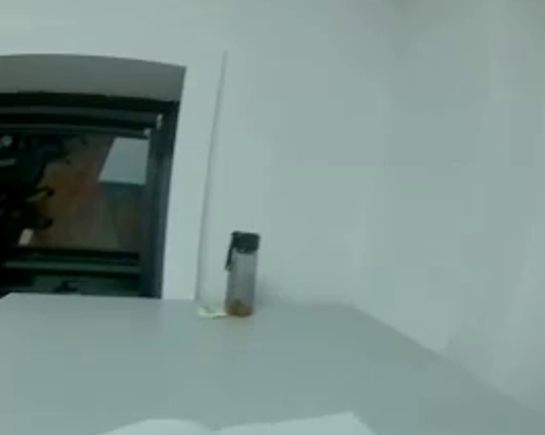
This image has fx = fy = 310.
- What's the spatial distance between the spot at pixel 364,390 and the spot at pixel 46,217, in centimetres? A rough figure will do. Write numbers in words.
- one hundred twenty-five centimetres
- Of the spot at pixel 98,81 and the spot at pixel 166,137, which one is farther from the camera?
- the spot at pixel 166,137
- Which one is farther, camera-wise: the spot at pixel 318,316 or the spot at pixel 46,217?
- the spot at pixel 46,217
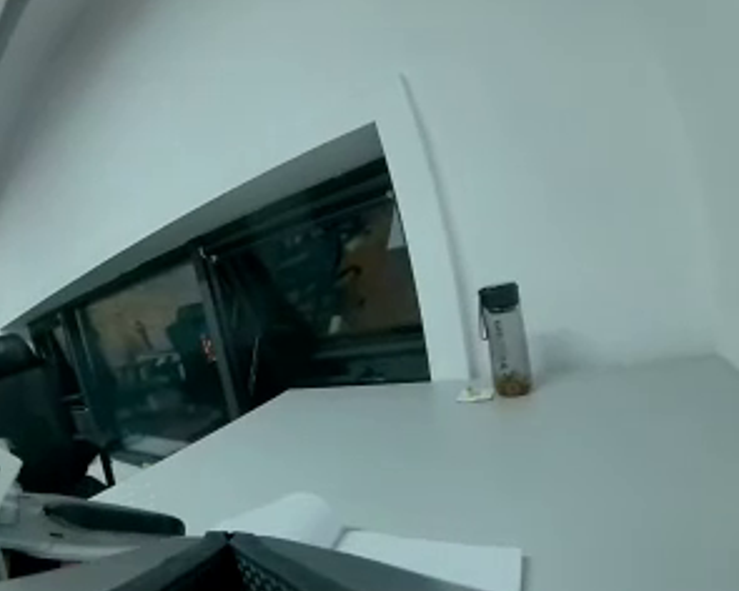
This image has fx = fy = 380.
- What's the spatial distance between the spot at pixel 359,196 and the spot at pixel 144,336, in centimetres? A rough figure will do. Write numbers in words.
- one hundred forty-four centimetres
- Of the spot at pixel 359,196 and the spot at pixel 124,294, which one is farther from the camera?
- the spot at pixel 124,294
- Which one is farther, camera-wise: the spot at pixel 144,336 or the spot at pixel 447,51?
- the spot at pixel 144,336
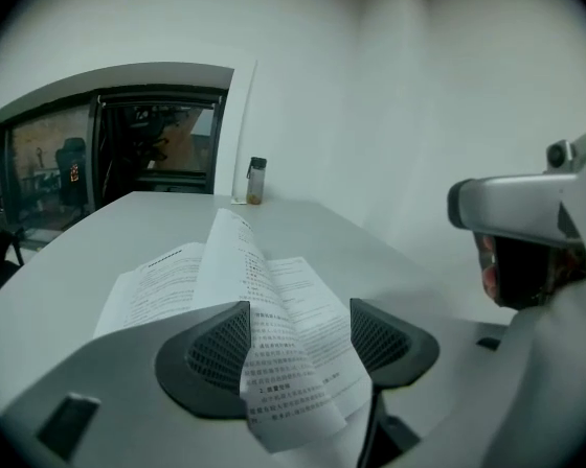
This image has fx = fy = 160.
- What's the spatial distance between the spot at pixel 334,294 and the spot at pixel 360,125, in centimetres? A rough figure will do. Write numbers in words.
- seventy-seven centimetres
- Of the spot at pixel 362,327 and the spot at pixel 334,294, which one is farther from the camera?
- the spot at pixel 334,294
- Which one is farther, camera-wise: the spot at pixel 425,285 or the spot at pixel 360,125?
- the spot at pixel 360,125
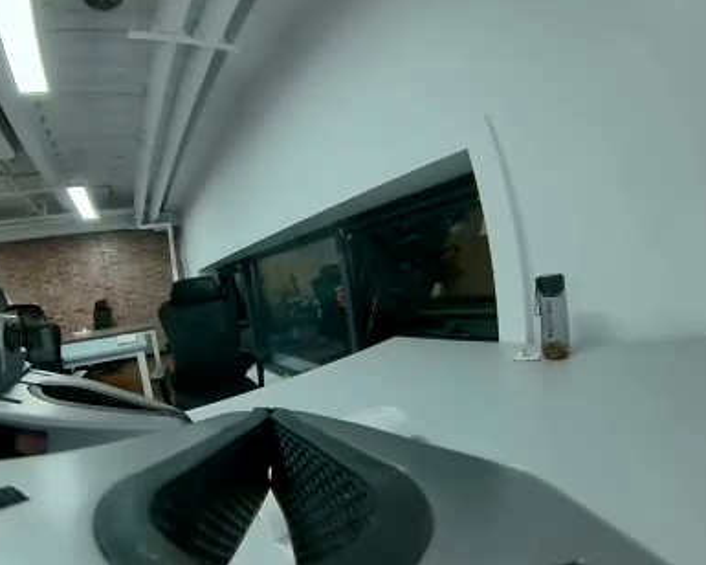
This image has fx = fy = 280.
- What's the spatial distance between the spot at pixel 70,206 and the spot at pixel 41,151, in centimetres? A rough figure will do. Write numbers in words.
- one hundred sixty-three centimetres
- Of the spot at pixel 70,206 and the spot at pixel 433,281, which one is farther from the camera?
- the spot at pixel 70,206
- Which one is farther, camera-wise: the spot at pixel 270,74 or the spot at pixel 248,309?
- the spot at pixel 248,309
